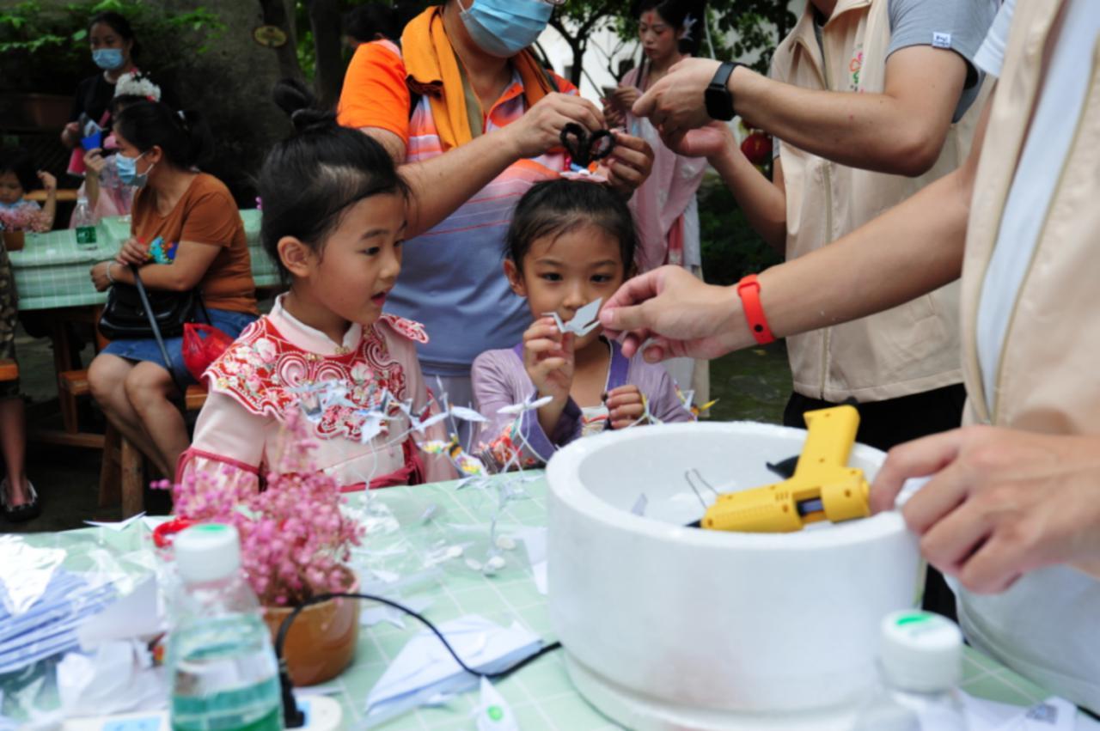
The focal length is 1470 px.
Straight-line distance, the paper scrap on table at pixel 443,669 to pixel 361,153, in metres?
approximately 1.082 metres
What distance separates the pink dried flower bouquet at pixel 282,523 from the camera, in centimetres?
approximately 145.3 centimetres
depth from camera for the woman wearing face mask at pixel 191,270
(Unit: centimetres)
approximately 431.0 centimetres
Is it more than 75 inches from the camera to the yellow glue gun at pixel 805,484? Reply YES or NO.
NO
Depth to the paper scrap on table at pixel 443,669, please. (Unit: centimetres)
approximately 150.3 centimetres
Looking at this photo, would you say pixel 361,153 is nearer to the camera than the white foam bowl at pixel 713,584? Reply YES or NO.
NO
